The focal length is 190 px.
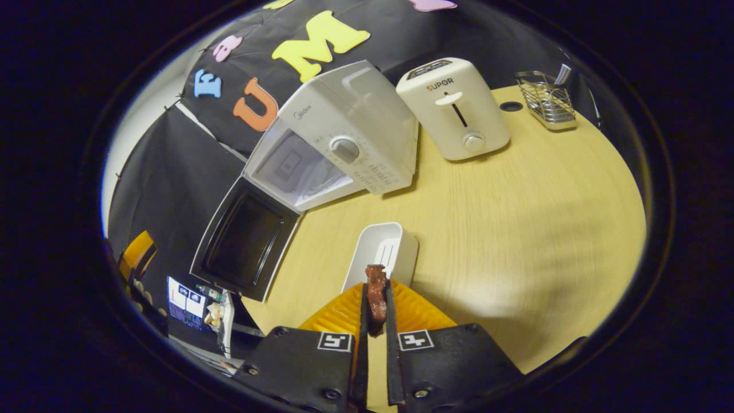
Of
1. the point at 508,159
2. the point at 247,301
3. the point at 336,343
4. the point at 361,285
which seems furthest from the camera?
the point at 247,301

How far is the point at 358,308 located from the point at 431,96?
0.859 feet

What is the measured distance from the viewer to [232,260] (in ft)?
1.279

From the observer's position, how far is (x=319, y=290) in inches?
12.48

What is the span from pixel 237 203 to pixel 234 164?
2.453 feet

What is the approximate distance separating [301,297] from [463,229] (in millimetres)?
353

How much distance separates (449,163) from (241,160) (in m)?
1.212

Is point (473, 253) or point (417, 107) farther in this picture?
point (417, 107)

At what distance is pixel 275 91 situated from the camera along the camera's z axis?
1.870 feet

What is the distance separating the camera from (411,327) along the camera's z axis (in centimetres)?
7.6

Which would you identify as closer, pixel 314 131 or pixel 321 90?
pixel 321 90

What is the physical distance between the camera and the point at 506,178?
19.8cm

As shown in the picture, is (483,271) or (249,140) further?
(249,140)

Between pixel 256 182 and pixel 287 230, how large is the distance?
195 mm

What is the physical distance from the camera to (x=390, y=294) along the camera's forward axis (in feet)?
0.378

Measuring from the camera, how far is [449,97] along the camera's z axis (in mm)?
169

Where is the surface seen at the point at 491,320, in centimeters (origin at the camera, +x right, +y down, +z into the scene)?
(12.1, 12.2, 11.9)

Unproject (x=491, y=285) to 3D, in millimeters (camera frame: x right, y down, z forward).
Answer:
(126, 88, 145)

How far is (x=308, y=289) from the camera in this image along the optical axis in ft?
1.119

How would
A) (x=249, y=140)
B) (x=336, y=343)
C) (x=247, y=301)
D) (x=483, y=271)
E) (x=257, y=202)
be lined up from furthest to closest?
(x=249, y=140), (x=247, y=301), (x=257, y=202), (x=483, y=271), (x=336, y=343)

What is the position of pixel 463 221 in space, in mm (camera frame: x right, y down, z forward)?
(121, 15, 215)

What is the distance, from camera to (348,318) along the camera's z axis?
0.089 meters

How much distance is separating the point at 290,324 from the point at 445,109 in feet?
1.751
